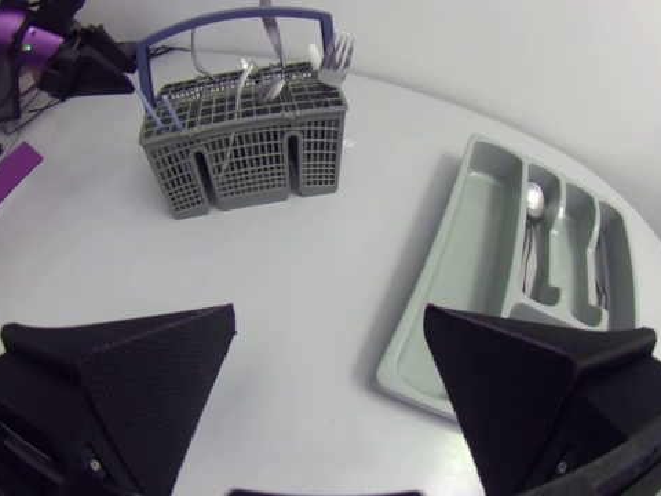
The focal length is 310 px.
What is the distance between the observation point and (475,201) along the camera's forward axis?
0.388 meters

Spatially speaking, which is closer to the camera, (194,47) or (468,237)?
(468,237)

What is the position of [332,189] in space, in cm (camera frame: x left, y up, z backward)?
(-0.3, 7.2, -38.1)

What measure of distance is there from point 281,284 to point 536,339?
10.74 inches

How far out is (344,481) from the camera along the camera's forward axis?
20.0 centimetres

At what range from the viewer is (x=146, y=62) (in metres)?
0.239

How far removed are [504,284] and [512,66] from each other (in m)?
0.466

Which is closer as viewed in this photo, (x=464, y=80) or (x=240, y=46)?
(x=464, y=80)

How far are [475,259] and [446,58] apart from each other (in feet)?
1.442

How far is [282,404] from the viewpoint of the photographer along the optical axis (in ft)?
0.783

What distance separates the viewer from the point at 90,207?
36.4cm

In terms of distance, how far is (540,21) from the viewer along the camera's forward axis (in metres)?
0.355

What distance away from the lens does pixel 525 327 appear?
6.1 cm

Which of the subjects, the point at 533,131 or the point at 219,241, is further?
the point at 533,131

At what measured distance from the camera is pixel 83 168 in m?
0.418

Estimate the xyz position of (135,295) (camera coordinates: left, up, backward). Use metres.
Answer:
(0.210, -0.054, -0.289)

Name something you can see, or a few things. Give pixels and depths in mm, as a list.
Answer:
- spoon (534,200): 361 mm

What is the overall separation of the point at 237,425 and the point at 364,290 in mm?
176
